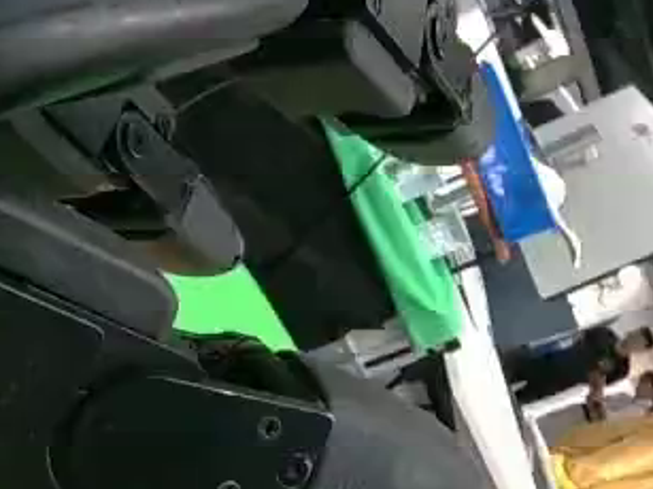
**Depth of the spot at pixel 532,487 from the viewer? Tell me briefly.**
Estimated at 156.5 cm.

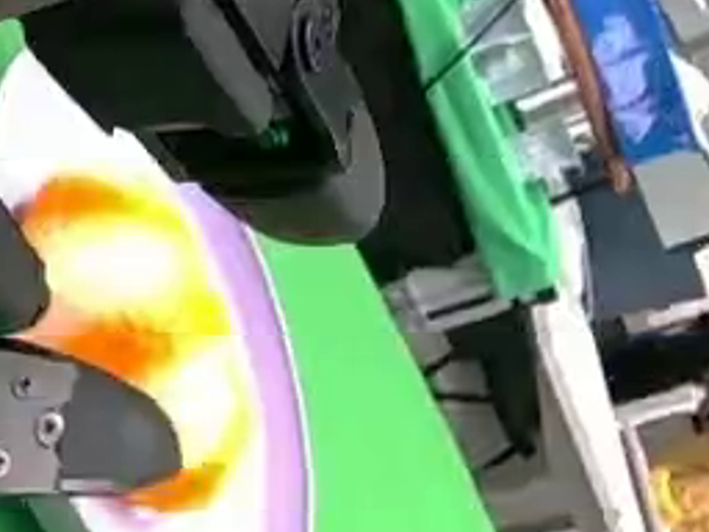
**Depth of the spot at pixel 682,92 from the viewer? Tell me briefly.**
Estimated at 115.2 cm.

